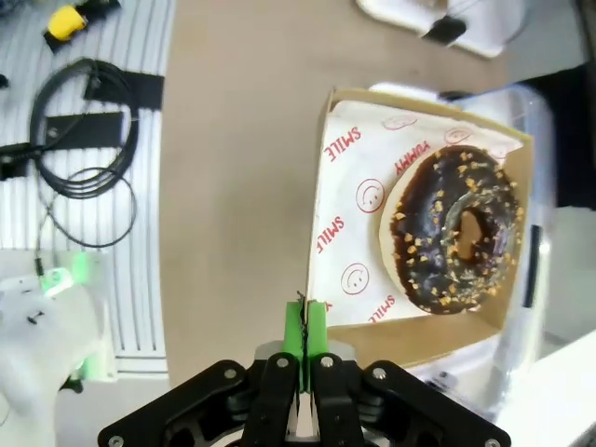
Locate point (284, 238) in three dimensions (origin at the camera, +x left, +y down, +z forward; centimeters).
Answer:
(1.8, 1.1, 43.5)

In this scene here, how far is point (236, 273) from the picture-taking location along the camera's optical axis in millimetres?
422

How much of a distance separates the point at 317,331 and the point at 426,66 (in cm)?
49.8

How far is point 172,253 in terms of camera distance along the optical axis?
398 millimetres

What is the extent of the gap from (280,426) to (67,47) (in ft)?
2.172

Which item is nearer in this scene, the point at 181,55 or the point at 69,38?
the point at 181,55

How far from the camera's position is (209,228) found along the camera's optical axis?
40.7cm

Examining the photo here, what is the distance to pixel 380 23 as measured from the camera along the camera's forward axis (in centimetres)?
43.9

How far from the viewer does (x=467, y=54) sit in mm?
489

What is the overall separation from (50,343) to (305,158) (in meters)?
0.408

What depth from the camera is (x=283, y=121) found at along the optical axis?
41.8cm

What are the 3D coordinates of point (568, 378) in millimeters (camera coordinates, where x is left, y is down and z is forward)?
(-853, 468, 743)

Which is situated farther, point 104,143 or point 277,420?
point 104,143

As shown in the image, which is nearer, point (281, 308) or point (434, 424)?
point (434, 424)

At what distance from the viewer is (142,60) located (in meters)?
0.482

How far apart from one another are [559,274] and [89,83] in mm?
2548

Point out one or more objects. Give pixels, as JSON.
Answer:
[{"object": "cardboard tray", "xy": [354, 223]}]

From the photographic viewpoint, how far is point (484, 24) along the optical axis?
1.476 ft
